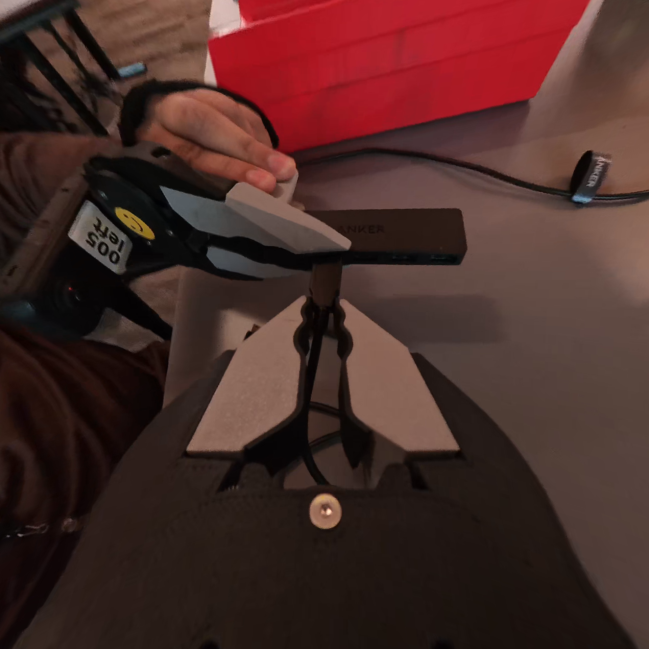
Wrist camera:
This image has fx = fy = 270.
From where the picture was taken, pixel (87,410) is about 0.3 m away.
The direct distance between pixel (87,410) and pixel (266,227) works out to 0.3 m.
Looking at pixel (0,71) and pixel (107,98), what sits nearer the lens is pixel (0,71).
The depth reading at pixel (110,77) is 2.2 m.
